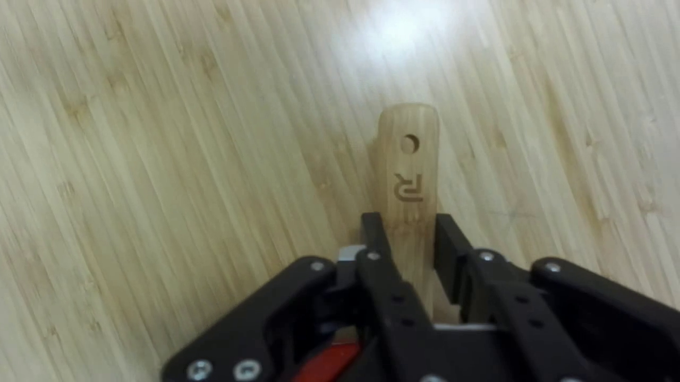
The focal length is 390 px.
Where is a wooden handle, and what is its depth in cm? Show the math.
Location: (407, 145)
Endpoints: (377, 207), (436, 209)
Span in the image = sqrt((436 - 377)^2 + (209 - 207)^2) = 59 px
Actual span: about 2.5 cm
Distance from the camera = focal length * actual span / span in the image = 390 * 2.5 / 59 = 16.5 cm
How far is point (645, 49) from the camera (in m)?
0.185
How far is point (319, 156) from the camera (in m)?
0.197
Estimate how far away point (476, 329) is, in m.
0.096
